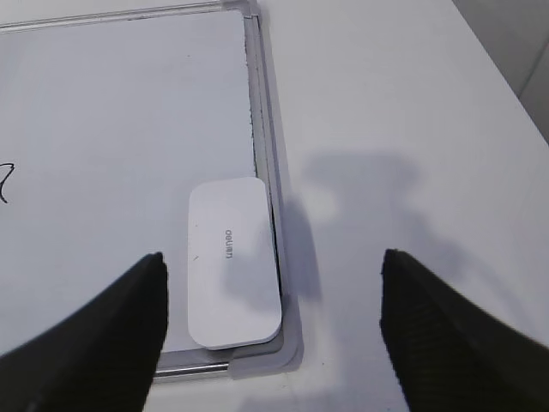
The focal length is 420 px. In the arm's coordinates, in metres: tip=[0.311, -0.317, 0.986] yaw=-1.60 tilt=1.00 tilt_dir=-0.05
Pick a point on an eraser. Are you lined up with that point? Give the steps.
Eraser: pixel (233, 263)
Where the gripper would land if lowered straight down: (261, 384)
Gap right in the image ≈ -0.019 m
Gap up in the image ≈ 0.072 m
Image right, in the arm's axes = (cos(yaw), sin(yaw)) = (cos(-1.60), sin(-1.60)) = (-0.029, -1.000)
Image up, in the arm's axes = (-sin(yaw), cos(yaw)) = (1.000, -0.029)
Move = gap right × image right + gap up × image up = -0.019 × (-0.029, -1.000) + 0.072 × (1.000, -0.029) = (0.073, 0.017) m
Target = tip + move = (0.311, -0.317) + (0.073, 0.017) = (0.384, -0.300) m
Length of the move = √(0.073² + 0.017²) = 0.075 m
Lined up (within 0.02 m)? 0.075 ≥ 0.02, so no
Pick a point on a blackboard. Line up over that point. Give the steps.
Blackboard: pixel (128, 102)
Where the gripper would land if lowered straight down: (261, 384)
Gap right in the image ≈ -0.139 m
Gap up in the image ≈ 0.278 m
Image right, in the arm's axes = (cos(yaw), sin(yaw)) = (cos(-1.60), sin(-1.60)) = (-0.029, -1.000)
Image up, in the arm's axes = (-sin(yaw), cos(yaw)) = (1.000, -0.029)
Move = gap right × image right + gap up × image up = -0.139 × (-0.029, -1.000) + 0.278 × (1.000, -0.029) = (0.282, 0.131) m
Target = tip + move = (0.311, -0.317) + (0.282, 0.131) = (0.593, -0.186) m
Length of the move = √(0.282² + 0.131²) = 0.311 m
Lined up before moving (within 0.02 m)? 0.311 ≥ 0.02, so no
